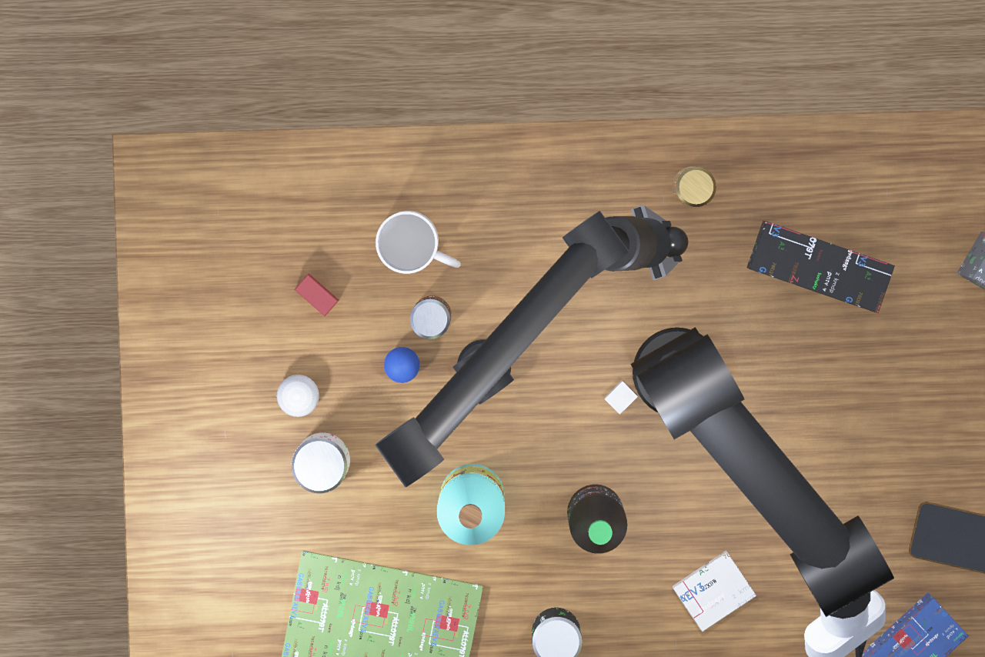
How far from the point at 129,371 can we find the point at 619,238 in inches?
34.72

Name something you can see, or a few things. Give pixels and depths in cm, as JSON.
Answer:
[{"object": "ball", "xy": [402, 365], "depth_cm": 543.2}]

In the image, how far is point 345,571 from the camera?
5.483 meters

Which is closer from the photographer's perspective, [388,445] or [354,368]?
[388,445]

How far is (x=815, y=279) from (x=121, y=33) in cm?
134.6

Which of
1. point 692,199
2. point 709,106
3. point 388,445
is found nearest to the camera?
point 388,445

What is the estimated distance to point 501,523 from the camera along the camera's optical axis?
525.3 cm

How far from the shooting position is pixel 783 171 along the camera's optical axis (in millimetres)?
5468

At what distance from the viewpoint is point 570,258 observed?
4838 millimetres

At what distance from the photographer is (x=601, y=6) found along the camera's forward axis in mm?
6217

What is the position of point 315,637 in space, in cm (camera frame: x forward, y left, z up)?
(548.6, 23.9, -41.8)

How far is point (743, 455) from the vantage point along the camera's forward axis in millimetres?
4961

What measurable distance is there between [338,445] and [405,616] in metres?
0.271

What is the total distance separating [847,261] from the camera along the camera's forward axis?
5.406 m

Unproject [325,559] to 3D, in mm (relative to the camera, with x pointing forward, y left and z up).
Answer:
(5482, 226, -313)

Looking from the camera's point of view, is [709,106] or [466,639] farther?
[709,106]

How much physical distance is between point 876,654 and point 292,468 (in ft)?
2.684

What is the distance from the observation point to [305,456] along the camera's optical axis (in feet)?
17.638
